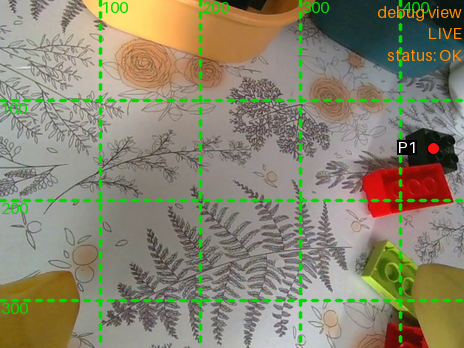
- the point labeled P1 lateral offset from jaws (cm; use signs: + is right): 15.6
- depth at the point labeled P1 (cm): 27.2
